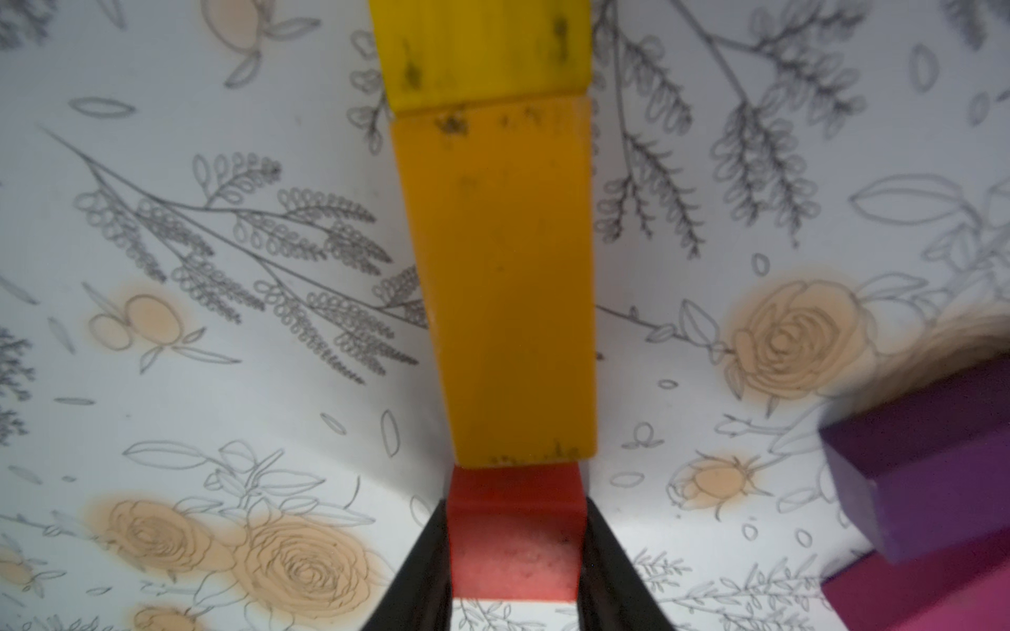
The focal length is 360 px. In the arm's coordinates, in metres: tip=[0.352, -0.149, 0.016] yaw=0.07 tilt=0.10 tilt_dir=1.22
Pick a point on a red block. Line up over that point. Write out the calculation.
Red block: pixel (513, 547)
Spot straight below the gripper: (510, 514)
Offset right in the picture: about 0.000 m
Offset up in the picture: about 0.007 m, after correcting for the viewing angle (in raw pixels, the point is below the landing spot)
Picture right, in the arm's axes = (cos(yaw), sin(yaw)) = (cos(0.07), sin(0.07)) = (0.998, 0.070)
Picture up, in the arm's axes = (-sin(yaw), cos(yaw)) = (-0.070, 0.998)
Move = offset right * picture right + offset up * picture up = 0.000 * (0.998, 0.070) + 0.007 * (-0.070, 0.998) = (0.000, 0.007) m
New position = tip + move = (0.352, -0.149) + (0.000, 0.007) = (0.352, -0.142) m
Length of the move = sqrt(0.000^2 + 0.007^2) = 0.007 m
Already lined up (within 0.02 m)? 0.007 < 0.02, so yes
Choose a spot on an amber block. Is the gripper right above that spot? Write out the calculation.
Amber block: pixel (508, 285)
Spot straight below the gripper: (510, 514)
Offset right in the picture: about -0.001 m
Offset up in the picture: about 0.064 m
Picture right, in the arm's axes = (cos(yaw), sin(yaw)) = (cos(0.07), sin(0.07)) = (0.998, 0.070)
Picture up, in the arm's axes = (-sin(yaw), cos(yaw)) = (-0.070, 0.998)
Move = offset right * picture right + offset up * picture up = -0.001 * (0.998, 0.070) + 0.064 * (-0.070, 0.998) = (-0.005, 0.064) m
New position = tip + move = (0.352, -0.149) + (-0.005, 0.064) = (0.347, -0.085) m
Length of the move = sqrt((-0.005)^2 + 0.064^2) = 0.064 m
Lined up (within 0.02 m)? 0.064 >= 0.02, so no
